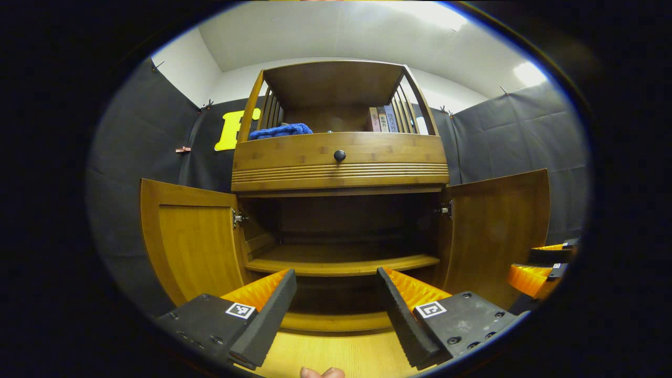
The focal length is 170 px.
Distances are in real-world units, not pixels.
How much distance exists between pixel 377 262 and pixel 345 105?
2.782 feet

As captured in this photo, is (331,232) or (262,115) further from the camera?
(331,232)

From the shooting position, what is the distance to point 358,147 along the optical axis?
1.263 ft

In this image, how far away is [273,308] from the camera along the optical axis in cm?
7.8

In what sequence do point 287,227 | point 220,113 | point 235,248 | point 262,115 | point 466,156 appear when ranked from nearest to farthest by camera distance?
point 235,248 < point 262,115 < point 287,227 < point 220,113 < point 466,156

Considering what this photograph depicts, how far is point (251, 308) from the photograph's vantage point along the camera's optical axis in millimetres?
63

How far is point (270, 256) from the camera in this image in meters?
0.491

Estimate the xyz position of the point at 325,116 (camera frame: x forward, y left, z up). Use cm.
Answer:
(81.6, 4.8, 45.7)

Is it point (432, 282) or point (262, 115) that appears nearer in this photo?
point (432, 282)

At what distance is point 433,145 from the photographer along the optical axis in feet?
1.229

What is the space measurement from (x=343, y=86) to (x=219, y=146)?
775 millimetres

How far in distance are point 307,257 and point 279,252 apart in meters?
0.127

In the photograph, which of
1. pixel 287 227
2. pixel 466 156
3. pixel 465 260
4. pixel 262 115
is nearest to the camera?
pixel 465 260

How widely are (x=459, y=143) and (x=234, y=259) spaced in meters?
1.516

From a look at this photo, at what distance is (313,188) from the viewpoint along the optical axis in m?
0.375

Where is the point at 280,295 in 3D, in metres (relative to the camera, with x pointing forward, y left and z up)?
(0.097, 0.040, -0.087)

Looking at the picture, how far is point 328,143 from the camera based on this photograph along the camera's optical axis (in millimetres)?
389

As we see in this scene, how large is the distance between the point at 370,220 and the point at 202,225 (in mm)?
637

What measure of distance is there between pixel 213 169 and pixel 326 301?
3.130 ft

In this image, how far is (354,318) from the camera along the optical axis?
17.05 inches

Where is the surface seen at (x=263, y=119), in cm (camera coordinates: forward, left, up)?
(56.1, 28.1, 32.4)

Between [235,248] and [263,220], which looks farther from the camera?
[263,220]

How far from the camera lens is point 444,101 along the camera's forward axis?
103.3cm
